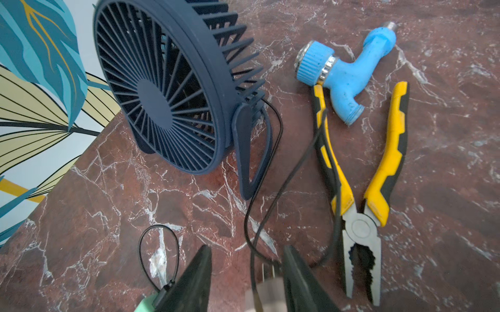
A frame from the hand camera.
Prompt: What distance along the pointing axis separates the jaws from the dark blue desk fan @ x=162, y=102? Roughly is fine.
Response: 7 cm.

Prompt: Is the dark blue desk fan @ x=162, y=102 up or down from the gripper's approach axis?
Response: Up.

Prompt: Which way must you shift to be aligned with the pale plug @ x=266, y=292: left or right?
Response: Right.

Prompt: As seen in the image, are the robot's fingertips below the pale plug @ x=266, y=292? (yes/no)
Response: No.

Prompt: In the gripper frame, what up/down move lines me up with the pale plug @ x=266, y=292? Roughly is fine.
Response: Down by 8 cm.

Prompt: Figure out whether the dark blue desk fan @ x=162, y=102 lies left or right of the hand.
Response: Left.

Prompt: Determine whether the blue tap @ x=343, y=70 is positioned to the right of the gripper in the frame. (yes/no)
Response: Yes.

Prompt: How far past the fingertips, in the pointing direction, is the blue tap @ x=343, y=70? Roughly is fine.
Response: 12 cm.

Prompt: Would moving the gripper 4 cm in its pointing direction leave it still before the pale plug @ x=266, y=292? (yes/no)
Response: No.

